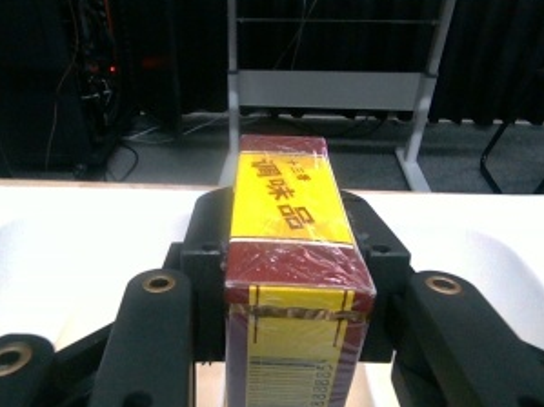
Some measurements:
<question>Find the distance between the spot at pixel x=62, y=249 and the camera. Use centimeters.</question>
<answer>It's about 19 centimeters away.</answer>
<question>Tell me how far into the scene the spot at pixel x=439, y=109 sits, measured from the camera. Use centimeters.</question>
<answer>The camera is 217 centimeters from the spot at pixel x=439, y=109.</answer>
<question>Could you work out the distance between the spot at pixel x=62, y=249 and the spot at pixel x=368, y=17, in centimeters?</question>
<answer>Just about 182 centimeters.</answer>
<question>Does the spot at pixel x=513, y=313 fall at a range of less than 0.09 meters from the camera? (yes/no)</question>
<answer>no</answer>
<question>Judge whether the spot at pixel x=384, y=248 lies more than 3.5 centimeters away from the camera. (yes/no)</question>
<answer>yes</answer>
